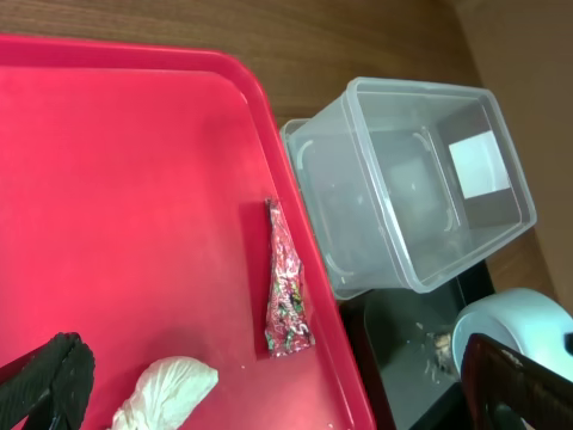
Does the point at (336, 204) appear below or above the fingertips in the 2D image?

Above.

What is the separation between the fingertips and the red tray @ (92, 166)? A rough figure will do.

Approximately 225 millimetres.

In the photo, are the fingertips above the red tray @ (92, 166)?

No.

